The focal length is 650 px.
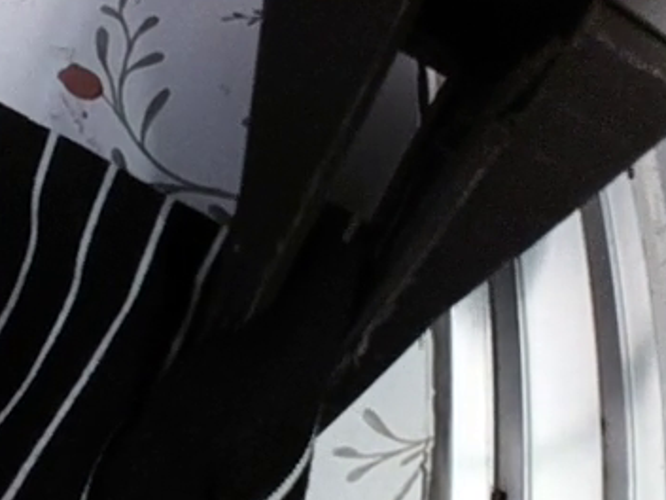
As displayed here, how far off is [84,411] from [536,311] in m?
0.10

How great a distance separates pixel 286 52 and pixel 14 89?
7.5cm

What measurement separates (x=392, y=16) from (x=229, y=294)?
4.5 centimetres

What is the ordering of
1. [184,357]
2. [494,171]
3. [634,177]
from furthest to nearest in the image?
[634,177], [184,357], [494,171]

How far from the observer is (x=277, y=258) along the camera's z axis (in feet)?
0.29

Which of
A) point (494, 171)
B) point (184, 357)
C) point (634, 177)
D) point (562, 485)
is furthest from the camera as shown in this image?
point (634, 177)

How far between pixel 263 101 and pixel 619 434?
110 millimetres

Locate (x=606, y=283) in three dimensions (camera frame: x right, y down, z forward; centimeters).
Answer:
(6.6, 0.8, 14.7)

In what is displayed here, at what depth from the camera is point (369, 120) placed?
141mm

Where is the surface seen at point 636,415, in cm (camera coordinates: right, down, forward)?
(7.1, 3.8, 13.6)

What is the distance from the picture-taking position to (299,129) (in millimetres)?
80

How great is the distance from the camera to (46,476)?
0.09 metres

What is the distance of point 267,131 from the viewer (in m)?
0.08

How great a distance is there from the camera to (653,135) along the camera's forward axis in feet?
0.25

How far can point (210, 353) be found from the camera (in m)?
0.10

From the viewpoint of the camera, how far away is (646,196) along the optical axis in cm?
16.0

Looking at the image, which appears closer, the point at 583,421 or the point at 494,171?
the point at 494,171

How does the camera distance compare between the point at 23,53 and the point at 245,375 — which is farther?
the point at 23,53

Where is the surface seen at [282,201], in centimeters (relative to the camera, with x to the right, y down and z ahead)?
(-0.7, -0.6, 8.4)

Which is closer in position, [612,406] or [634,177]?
[612,406]

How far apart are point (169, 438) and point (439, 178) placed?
0.183ft

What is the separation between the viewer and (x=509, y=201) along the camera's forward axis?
0.264ft

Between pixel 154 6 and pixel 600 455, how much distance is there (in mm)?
142
